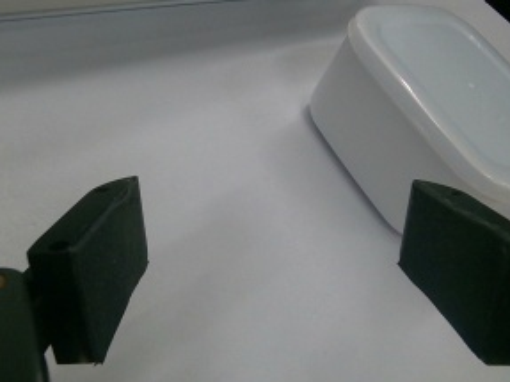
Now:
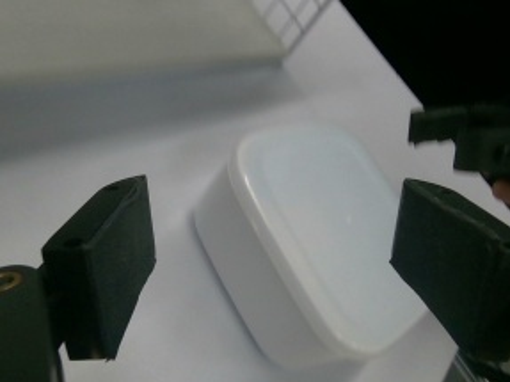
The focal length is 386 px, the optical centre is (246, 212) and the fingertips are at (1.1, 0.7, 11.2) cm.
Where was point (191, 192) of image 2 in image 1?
[303, 89]
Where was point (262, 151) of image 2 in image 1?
[380, 21]
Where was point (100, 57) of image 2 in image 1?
out of view
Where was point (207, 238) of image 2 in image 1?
[325, 124]
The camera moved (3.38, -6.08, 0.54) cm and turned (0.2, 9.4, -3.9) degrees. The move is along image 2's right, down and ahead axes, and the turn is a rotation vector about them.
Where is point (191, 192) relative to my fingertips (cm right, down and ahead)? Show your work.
Same point in image 1: (303, 89)
Lens distortion: small
Without the rotation = (303, 89) rotated by (-0.2, -9.4, 3.9) degrees = (247, 94)
Parallax in y = 94 - 192 = -98 px
Pixels from centre = 94 - 212 = -118 px
Depth = (focal length * move down - pixels from centre * move ahead) / parallax = (386 * (-6.08) - (-118) * 0.54) / (-98) = (-2346.88 - (-63.72)) / (-98) = -2283.16 / (-98) = 23.3 cm
Right of the camera = (x - centre x) * depth / focal length = (191 - 246) * 23.3 / 386 = -3.3 cm
Down from the camera = (y - centre y) * depth / focal length = (192 - 212) * 23.3 / 386 = -1.2 cm
From the fingertips = (right, down, depth) - fingertips = (-3.3, -1.2, 23.3) - (1.1, 0.7, 11.2) = (-4.4, -1.9, 12.1) cm
Between the fingers? no
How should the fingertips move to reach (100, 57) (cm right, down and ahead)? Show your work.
Same point in image 1: out of view, so can't triangulate
Depth ~ 23.2 cm
Right of the camera ~ -8.9 cm
Down from the camera ~ -9.4 cm
From the fingertips = (right, down, depth) - fingertips = (-8.9, -9.4, 23.2) - (1.1, 0.7, 11.2) = (-10.0, -10.1, 12.0) cm
Between the fingers? no
